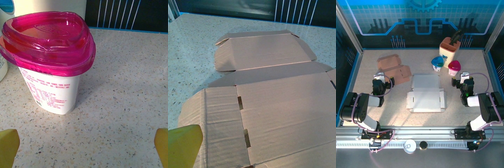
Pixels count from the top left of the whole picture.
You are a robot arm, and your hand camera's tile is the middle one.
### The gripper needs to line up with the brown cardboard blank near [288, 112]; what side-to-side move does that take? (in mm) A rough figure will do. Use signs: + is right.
24

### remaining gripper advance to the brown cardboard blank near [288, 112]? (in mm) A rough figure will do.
71

